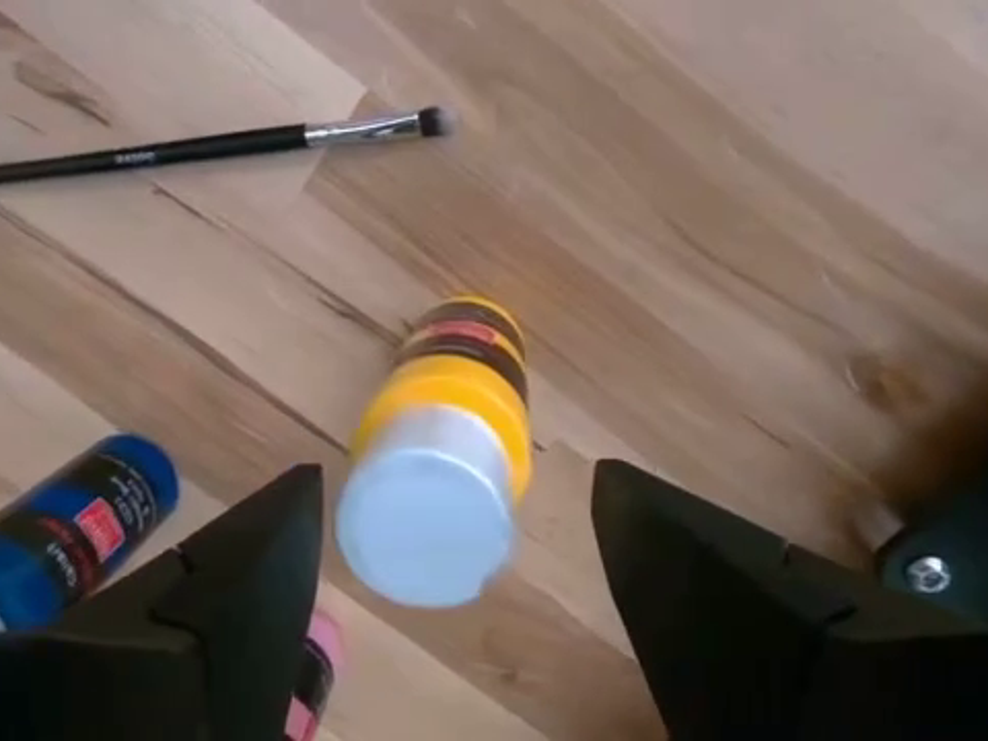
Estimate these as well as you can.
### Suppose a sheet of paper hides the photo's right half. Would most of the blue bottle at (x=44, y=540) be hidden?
no

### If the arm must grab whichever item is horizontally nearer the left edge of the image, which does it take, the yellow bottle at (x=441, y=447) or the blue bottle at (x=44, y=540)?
the blue bottle

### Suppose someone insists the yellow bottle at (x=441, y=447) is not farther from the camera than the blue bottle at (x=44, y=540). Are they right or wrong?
right

